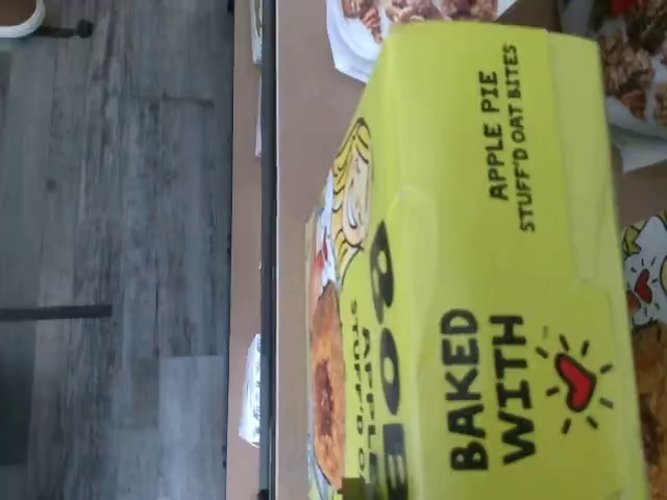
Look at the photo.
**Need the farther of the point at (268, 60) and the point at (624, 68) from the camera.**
The point at (268, 60).

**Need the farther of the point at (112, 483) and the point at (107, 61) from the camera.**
The point at (107, 61).

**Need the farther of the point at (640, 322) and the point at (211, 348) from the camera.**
The point at (211, 348).

